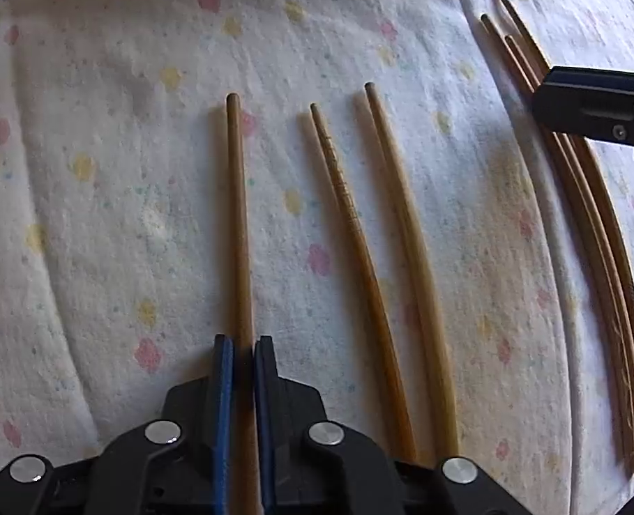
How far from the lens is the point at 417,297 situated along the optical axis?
0.139 m

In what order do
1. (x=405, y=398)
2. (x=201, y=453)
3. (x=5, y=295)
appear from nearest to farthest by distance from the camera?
(x=201, y=453) < (x=5, y=295) < (x=405, y=398)

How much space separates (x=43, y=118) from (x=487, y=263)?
162mm

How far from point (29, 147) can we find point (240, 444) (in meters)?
0.118

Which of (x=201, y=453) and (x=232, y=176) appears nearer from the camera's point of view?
(x=201, y=453)

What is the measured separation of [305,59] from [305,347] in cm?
9.5

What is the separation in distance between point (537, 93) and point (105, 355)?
0.580 ft

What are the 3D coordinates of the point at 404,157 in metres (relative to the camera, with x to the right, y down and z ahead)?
(0.031, -0.034, 0.142)

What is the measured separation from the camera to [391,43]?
0.472 ft

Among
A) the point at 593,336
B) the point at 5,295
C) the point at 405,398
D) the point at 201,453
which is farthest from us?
the point at 593,336

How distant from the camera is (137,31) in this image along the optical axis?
12.3 cm

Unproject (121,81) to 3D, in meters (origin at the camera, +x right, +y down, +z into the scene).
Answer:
(-0.062, -0.058, 0.122)

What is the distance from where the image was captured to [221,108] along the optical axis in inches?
5.07

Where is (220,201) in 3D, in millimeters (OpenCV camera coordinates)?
(-29, -17, 128)

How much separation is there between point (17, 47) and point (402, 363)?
0.576ft

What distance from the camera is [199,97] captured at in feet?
0.417

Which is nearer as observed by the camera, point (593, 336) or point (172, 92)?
point (172, 92)

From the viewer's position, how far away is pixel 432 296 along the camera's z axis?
0.138m

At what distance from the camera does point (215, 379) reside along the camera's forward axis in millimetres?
100

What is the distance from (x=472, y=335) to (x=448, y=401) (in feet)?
0.082

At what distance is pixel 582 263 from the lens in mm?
161

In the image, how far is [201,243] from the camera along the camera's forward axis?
126mm

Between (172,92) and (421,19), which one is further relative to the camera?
(421,19)
